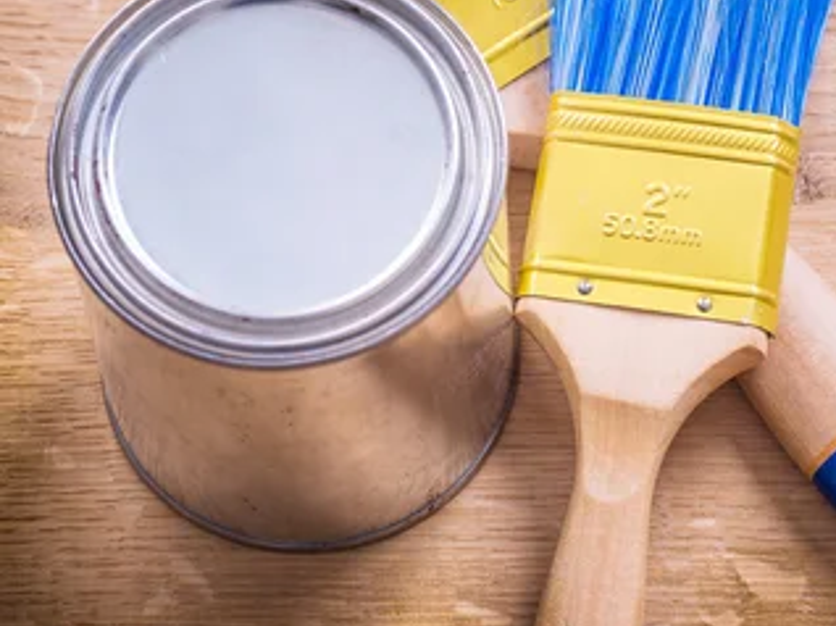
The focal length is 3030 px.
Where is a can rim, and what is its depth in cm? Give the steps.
Position in the image: (364, 303)
Edges: (53, 198), (506, 135)
Size in the image = sqrt((506 - 53)**2 + (198 - 135)**2) = 457 px
True size ~ 8.4 cm
Depth = focal length * true size / size in the image = 3030 * 8.4 / 457 = 55.7 cm
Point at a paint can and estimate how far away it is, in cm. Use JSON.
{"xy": [293, 245], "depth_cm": 55.6}
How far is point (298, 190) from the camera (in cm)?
56.2
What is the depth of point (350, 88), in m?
0.575
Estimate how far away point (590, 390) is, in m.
0.579
